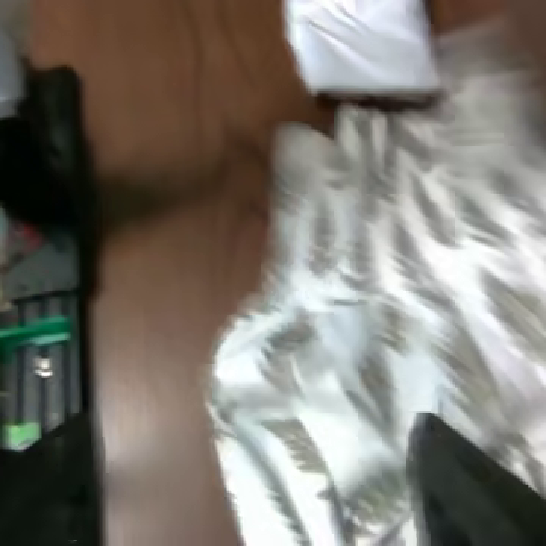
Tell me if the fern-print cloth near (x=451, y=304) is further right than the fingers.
yes
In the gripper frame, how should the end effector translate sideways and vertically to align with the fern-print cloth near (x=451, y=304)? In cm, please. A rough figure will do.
right: 16 cm, down: 12 cm
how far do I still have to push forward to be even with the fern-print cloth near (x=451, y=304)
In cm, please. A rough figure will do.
29 cm
